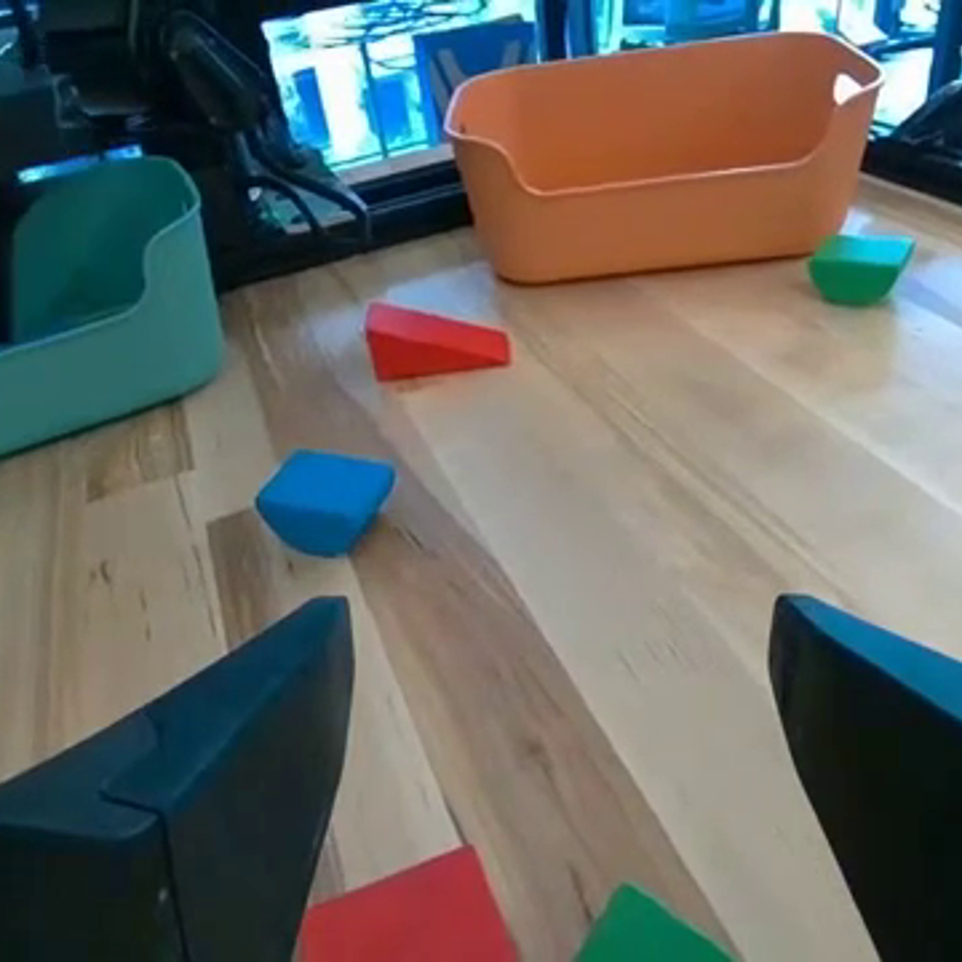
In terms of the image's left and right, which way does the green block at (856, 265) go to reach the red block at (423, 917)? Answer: left
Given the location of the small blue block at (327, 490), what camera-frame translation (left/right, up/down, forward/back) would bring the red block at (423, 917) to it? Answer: 4.1 centimetres to the left, 8.3 centimetres up, 11.9 centimetres forward
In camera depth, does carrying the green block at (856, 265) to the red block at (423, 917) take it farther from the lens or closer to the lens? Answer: closer
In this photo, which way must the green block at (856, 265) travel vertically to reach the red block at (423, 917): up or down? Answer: down
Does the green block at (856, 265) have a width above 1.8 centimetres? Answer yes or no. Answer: yes
